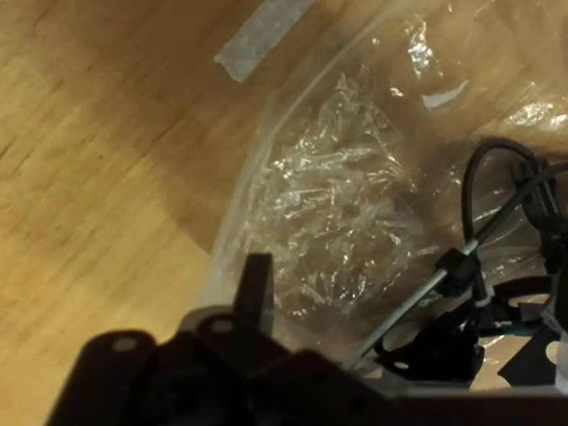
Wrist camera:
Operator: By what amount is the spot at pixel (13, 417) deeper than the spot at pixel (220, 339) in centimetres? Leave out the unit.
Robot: 14.0
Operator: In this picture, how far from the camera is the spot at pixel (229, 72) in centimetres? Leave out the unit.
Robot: 20.0
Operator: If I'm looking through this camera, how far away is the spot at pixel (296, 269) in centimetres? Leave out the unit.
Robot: 24.4
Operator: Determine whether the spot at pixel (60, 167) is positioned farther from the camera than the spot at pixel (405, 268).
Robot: nope
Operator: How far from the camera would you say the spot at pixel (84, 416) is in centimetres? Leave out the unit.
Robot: 8.8
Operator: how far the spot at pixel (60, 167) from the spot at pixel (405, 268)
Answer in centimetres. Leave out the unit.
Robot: 15.5
